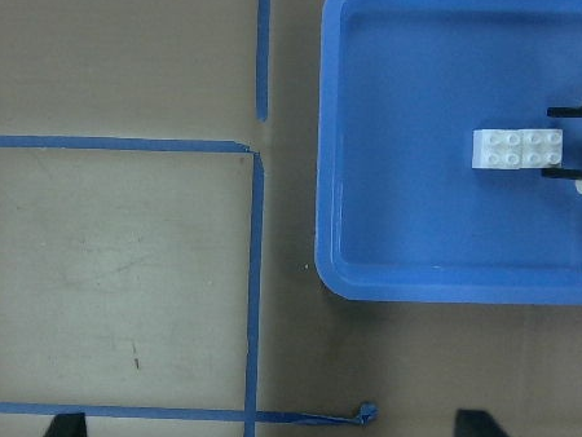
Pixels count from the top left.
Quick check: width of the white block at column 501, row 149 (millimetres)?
31 mm
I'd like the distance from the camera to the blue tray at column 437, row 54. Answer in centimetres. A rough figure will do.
50 cm
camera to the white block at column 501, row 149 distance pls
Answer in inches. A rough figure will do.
19 in
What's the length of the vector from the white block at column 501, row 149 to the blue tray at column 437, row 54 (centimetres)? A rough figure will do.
9 cm
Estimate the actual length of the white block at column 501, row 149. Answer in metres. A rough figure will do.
0.07 m
